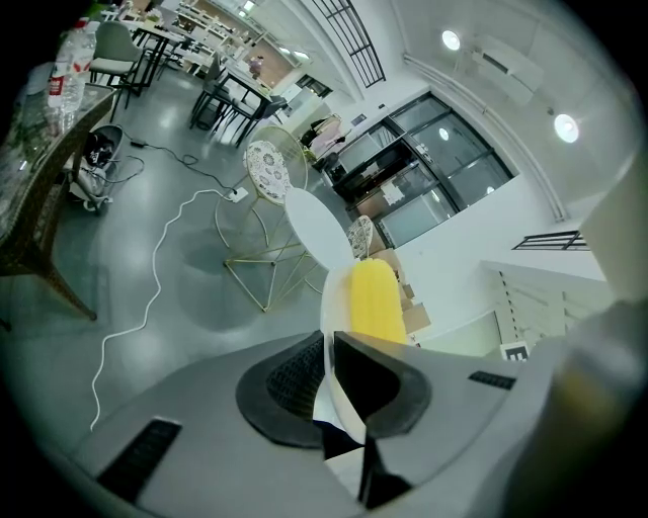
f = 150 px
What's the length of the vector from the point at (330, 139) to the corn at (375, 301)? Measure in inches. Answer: About 196.7 inches.
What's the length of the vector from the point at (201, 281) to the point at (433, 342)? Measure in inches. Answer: About 181.9 inches.
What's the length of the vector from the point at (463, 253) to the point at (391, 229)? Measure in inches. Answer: About 73.3 inches.
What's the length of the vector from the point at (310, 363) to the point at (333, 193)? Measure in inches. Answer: About 181.9 inches.
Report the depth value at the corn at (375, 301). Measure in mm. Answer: About 135 millimeters.
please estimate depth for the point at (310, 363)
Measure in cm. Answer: About 8.8 centimeters.
